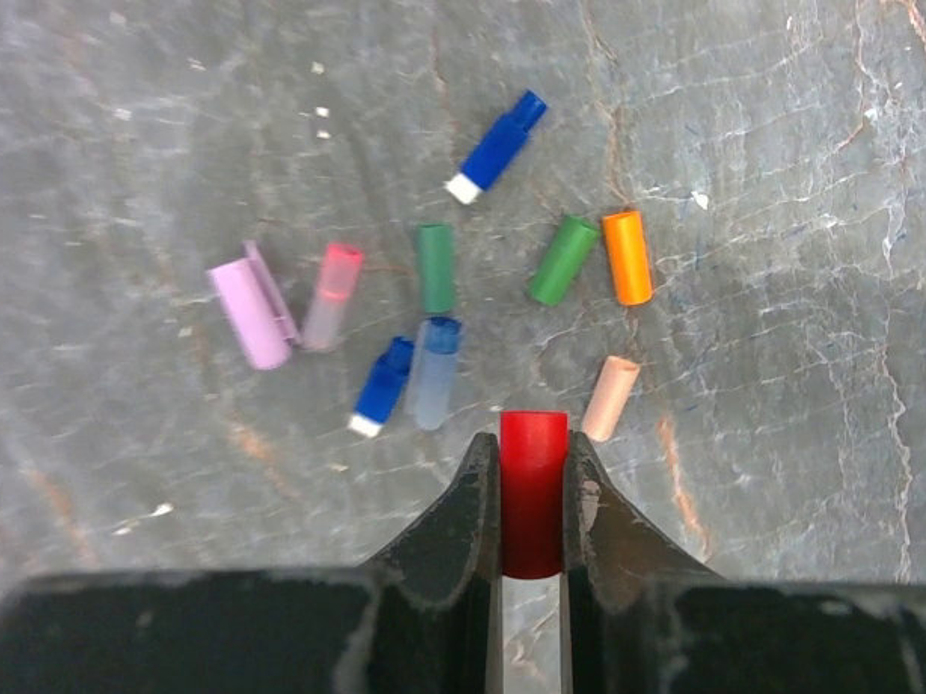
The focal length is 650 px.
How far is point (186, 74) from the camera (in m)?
0.220
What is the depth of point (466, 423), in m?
0.256
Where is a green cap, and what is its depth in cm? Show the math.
Location: (575, 234)
Endpoints: (538, 301), (585, 222)
Apparent span = sqrt((585 - 538)^2 + (301 - 222)^2) = 92 px
True span: about 3.1 cm
Distance = focal length * true span / apparent span = 650 * 3.1 / 92 = 21.9 cm
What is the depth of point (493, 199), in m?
0.226
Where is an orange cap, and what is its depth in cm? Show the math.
Location: (625, 234)
Endpoints: (619, 214), (637, 304)
Apparent span = sqrt((637 - 619)^2 + (304 - 214)^2) = 92 px
True span: about 3.1 cm
Distance = focal length * true span / apparent span = 650 * 3.1 / 92 = 21.9 cm
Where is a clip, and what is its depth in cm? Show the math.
Location: (243, 282)
Endpoints: (232, 261), (282, 363)
Apparent span = sqrt((282 - 232)^2 + (363 - 261)^2) = 114 px
True span: about 3.8 cm
Distance = focal length * true span / apparent span = 650 * 3.8 / 114 = 21.7 cm
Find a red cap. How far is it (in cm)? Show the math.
Location: (531, 429)
Endpoints: (533, 411), (533, 578)
Apparent span = 578 - 411 = 167 px
True span: about 3.0 cm
Distance = focal length * true span / apparent span = 650 * 3.0 / 167 = 11.7 cm
